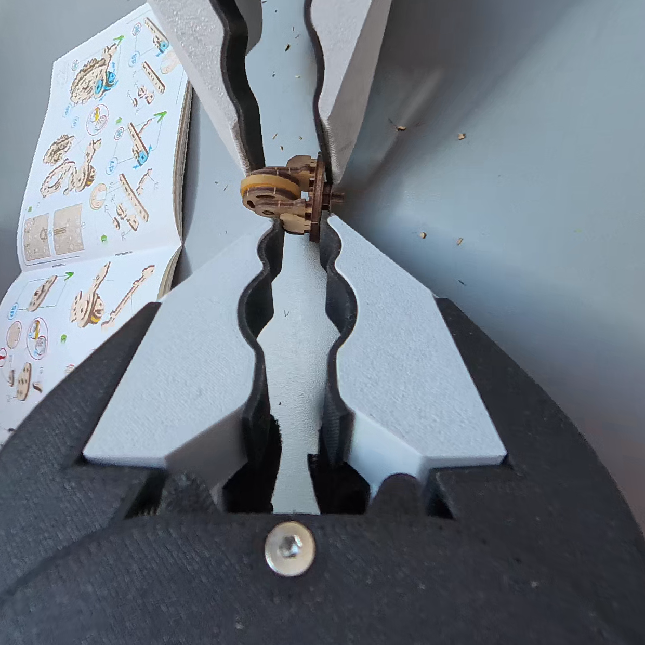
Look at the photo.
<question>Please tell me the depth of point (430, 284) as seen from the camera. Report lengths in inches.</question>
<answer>5.3 inches.</answer>
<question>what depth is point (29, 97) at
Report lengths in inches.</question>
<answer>10.9 inches.</answer>
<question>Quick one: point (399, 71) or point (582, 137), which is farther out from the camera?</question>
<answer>Point (399, 71).</answer>
